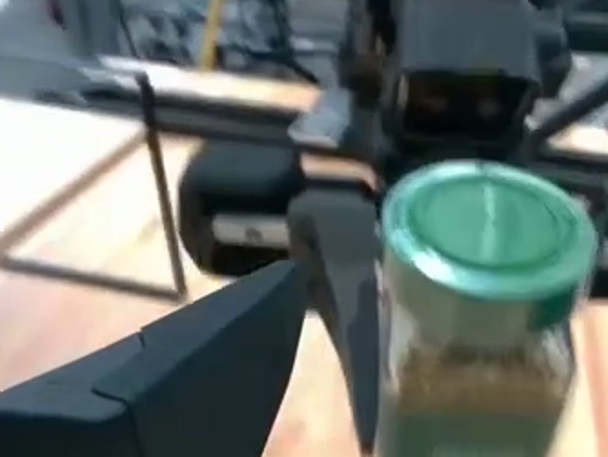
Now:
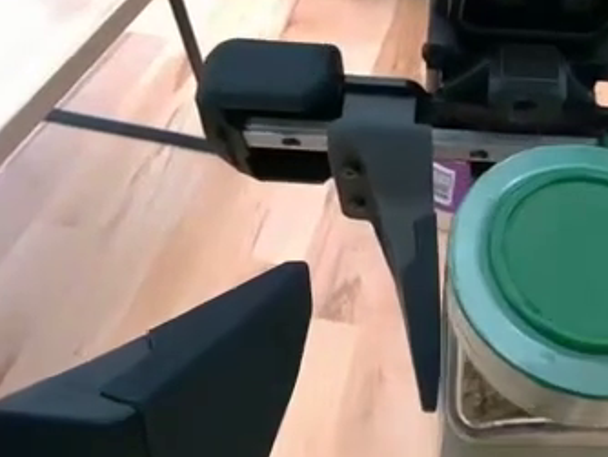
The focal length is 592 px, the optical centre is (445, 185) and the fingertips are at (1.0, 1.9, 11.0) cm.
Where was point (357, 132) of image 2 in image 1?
[313, 207]
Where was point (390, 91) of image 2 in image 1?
[343, 186]
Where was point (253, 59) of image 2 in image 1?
[229, 154]
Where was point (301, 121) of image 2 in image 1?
[263, 214]
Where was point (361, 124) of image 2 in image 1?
[316, 201]
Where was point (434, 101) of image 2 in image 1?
[377, 193]
